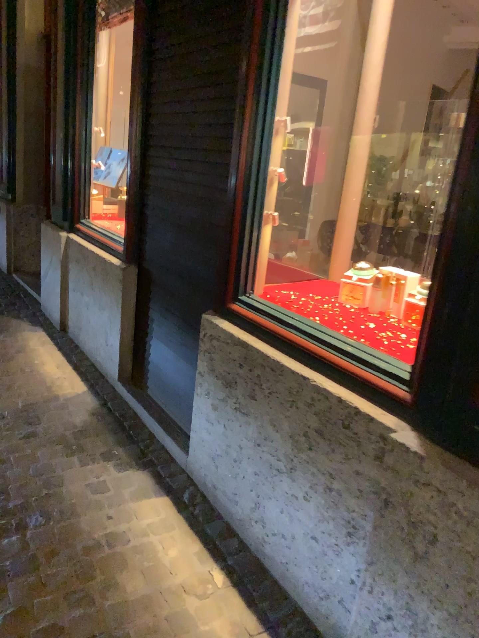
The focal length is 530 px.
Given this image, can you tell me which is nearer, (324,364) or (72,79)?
(324,364)

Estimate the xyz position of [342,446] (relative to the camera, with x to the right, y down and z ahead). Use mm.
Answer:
(294, 383, 1511)

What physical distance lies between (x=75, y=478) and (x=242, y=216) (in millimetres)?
1292

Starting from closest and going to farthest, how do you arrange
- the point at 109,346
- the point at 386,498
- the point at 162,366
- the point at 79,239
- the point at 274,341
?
1. the point at 386,498
2. the point at 274,341
3. the point at 162,366
4. the point at 109,346
5. the point at 79,239

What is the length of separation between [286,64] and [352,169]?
606mm

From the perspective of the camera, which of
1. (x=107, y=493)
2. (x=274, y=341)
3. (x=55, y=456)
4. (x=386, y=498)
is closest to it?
(x=386, y=498)

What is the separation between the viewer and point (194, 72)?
2297 millimetres

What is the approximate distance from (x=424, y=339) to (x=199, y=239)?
1.27 m

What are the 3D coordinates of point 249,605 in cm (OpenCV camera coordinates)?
(4, 94, 170)

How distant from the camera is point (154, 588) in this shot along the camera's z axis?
1.73 m

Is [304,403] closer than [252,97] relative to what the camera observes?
Yes

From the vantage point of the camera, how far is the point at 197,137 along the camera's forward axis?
230 centimetres

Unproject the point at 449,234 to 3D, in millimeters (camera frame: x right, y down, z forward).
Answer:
(488, -180, 1229)

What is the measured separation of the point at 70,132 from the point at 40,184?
2.21 ft

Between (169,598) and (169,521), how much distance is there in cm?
37

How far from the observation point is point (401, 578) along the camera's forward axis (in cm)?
130

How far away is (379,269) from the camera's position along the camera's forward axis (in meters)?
2.04

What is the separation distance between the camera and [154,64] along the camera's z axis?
2572 millimetres

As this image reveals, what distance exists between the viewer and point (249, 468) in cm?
193

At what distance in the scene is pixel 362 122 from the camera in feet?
7.50

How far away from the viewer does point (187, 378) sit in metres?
2.48

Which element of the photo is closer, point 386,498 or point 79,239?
point 386,498

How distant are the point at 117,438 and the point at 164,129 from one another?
151cm
